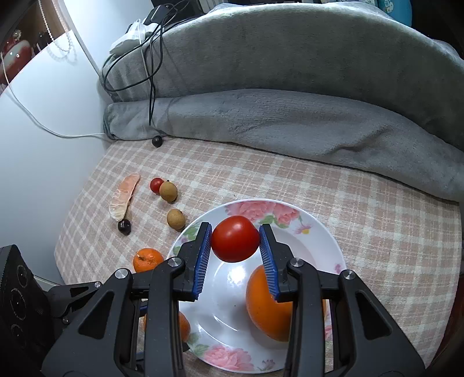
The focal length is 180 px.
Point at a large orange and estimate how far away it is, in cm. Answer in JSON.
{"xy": [266, 307], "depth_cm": 10.0}
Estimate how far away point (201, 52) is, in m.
0.213
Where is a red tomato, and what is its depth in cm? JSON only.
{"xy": [235, 238], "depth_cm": 10.9}
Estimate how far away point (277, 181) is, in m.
0.228
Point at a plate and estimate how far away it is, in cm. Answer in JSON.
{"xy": [316, 232], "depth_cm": 15.2}
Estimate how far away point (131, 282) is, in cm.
6.3
